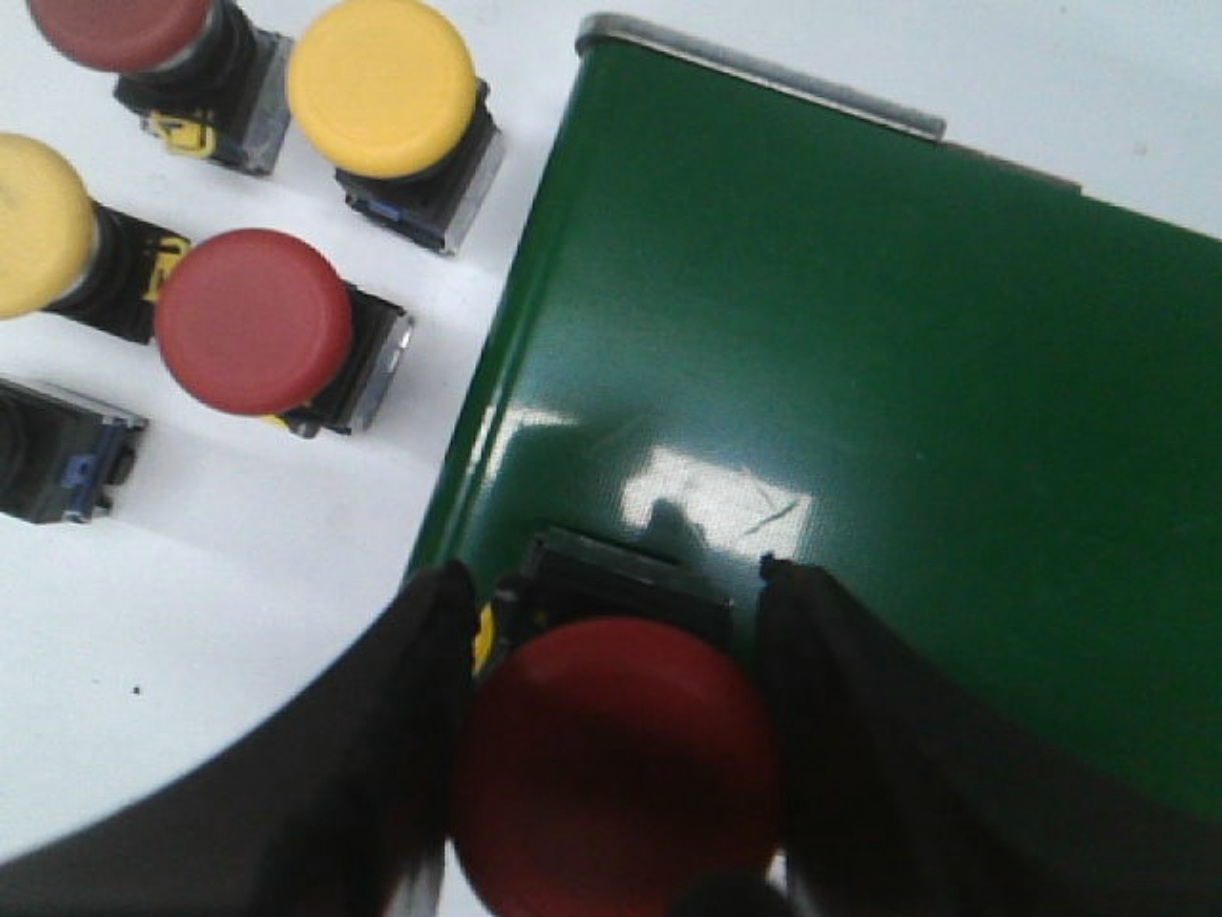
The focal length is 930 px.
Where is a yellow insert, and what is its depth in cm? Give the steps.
Pixel: (384, 81)
Endpoints: (289, 89), (476, 89)
Size in the image = 476 - 289 = 187 px
Real size ≈ 3.8 cm
Depth = focal length · real size / size in the image = 930 · 3.8 / 187 = 18.9 cm
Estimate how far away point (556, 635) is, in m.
0.111
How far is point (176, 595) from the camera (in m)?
0.257
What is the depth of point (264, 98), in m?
0.243
